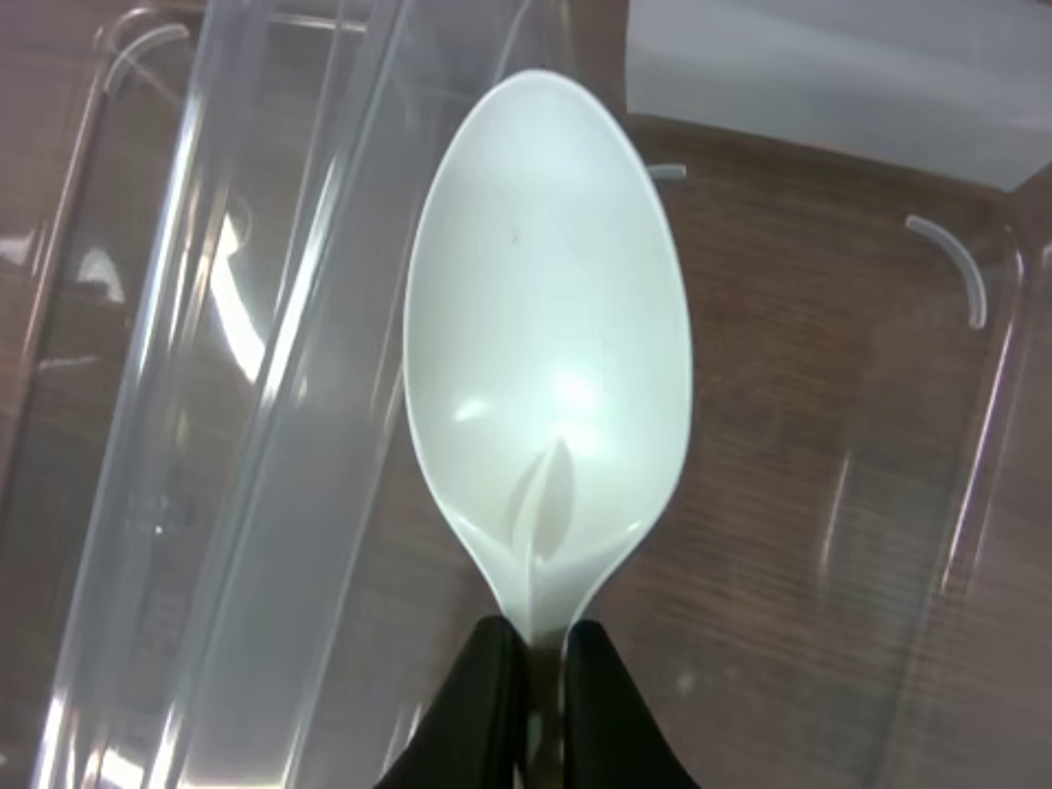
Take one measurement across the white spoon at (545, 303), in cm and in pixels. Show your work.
Actual size: about 7.7 cm
Endpoints: (539, 72), (556, 638)
Size in the image = sqrt((556 - 539)^2 + (638 - 72)^2) = 566 px
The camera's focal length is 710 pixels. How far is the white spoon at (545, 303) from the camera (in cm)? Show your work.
Distance from the camera = focal length * actual size / size in the image = 710 * 7.7 / 566 = 9.7 cm
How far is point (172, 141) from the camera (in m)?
0.21
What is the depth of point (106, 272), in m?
0.21
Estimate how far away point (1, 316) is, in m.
0.21
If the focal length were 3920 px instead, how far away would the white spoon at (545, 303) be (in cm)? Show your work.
Distance from the camera = focal length * actual size / size in the image = 3920 * 7.7 / 566 = 53.3 cm
